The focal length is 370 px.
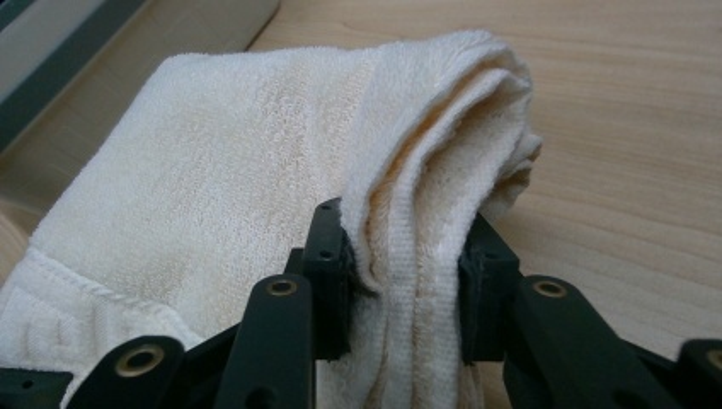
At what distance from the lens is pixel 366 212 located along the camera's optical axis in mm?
77

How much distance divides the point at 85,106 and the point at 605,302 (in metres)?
0.272

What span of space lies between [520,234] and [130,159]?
143 millimetres

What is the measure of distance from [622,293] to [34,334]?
184mm

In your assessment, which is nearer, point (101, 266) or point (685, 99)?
point (101, 266)

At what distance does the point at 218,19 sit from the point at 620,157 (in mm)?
265

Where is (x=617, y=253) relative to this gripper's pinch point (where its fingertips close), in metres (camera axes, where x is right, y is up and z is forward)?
(0.082, -0.011, 0.017)

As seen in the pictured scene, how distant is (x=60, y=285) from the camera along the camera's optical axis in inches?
4.23

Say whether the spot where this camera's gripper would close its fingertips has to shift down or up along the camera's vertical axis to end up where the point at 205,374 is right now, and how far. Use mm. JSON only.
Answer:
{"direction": "down", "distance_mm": 22}

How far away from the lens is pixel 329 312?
0.073 m

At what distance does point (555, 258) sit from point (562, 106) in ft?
0.241

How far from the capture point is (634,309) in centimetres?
11.9

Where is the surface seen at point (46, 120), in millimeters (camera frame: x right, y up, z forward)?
(-170, 46, 199)

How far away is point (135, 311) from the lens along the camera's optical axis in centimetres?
9.8

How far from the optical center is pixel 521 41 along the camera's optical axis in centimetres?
19.5

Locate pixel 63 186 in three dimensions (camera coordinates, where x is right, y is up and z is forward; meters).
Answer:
(-0.175, 0.010, 0.217)

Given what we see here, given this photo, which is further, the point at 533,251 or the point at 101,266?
the point at 533,251

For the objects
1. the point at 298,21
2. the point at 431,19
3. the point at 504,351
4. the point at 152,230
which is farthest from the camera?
the point at 298,21

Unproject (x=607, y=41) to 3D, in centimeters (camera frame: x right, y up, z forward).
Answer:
(11.8, 7.7, 17.5)

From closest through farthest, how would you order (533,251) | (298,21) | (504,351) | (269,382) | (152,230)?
(269,382) < (504,351) < (152,230) < (533,251) < (298,21)

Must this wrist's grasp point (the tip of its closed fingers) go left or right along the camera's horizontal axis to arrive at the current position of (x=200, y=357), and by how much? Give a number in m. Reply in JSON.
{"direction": "left", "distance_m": 0.036}

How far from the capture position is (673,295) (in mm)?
117

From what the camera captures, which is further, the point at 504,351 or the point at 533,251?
the point at 533,251

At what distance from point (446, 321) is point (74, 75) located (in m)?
0.237

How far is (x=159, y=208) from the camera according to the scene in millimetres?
103

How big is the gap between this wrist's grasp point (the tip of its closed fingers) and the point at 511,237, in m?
0.061

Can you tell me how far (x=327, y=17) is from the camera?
0.916ft
